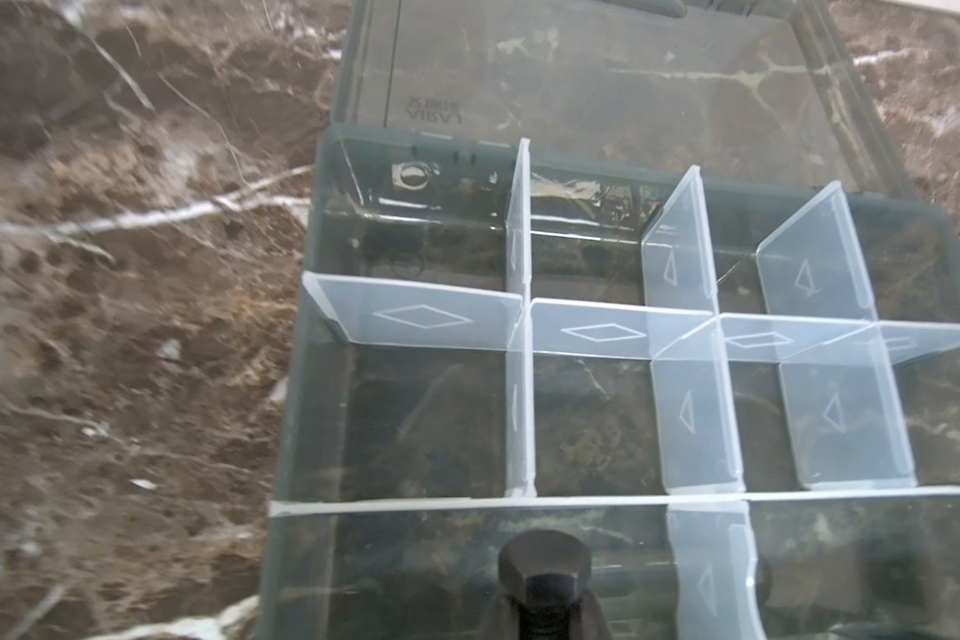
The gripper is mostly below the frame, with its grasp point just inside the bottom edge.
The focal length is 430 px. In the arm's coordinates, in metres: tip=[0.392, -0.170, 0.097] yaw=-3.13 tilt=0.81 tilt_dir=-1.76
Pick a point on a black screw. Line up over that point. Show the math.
Black screw: pixel (544, 557)
Spot straight below the gripper: (538, 621)
Gap right in the picture: about -0.002 m
Gap up in the picture: about 0.013 m
Picture right, in the arm's axes = (cos(yaw), sin(yaw)) = (cos(-3.13), sin(-3.13)) = (-1.000, -0.012)
Picture up, in the arm's axes = (-sin(yaw), cos(yaw)) = (0.012, -1.000)
Move = gap right * picture right + gap up * picture up = -0.002 * (-1.000, -0.012) + 0.013 * (0.012, -1.000) = (0.002, -0.013) m
Goal = tip + move = (0.392, -0.170) + (0.002, -0.013) = (0.394, -0.183) m
Distance to move = sqrt(0.002^2 + (-0.013)^2) = 0.013 m
Lined up to begin with (within 0.02 m)? 0.013 < 0.02, so yes
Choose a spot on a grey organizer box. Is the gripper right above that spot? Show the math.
Grey organizer box: pixel (821, 334)
Spot straight below the gripper: (538, 621)
Gap right in the picture: about 0.131 m
Gap up in the picture: about 0.091 m
Picture right, in the arm's axes = (cos(yaw), sin(yaw)) = (cos(-3.13), sin(-3.13)) = (-1.000, -0.012)
Picture up, in the arm's axes = (-sin(yaw), cos(yaw)) = (0.012, -1.000)
Move = gap right * picture right + gap up * picture up = 0.131 * (-1.000, -0.012) + 0.091 * (0.012, -1.000) = (-0.130, -0.093) m
Goal = tip + move = (0.392, -0.170) + (-0.130, -0.093) = (0.262, -0.263) m
Distance to move = sqrt((-0.130)^2 + (-0.093)^2) = 0.160 m
Lined up (within 0.02 m)? 0.160 >= 0.02, so no
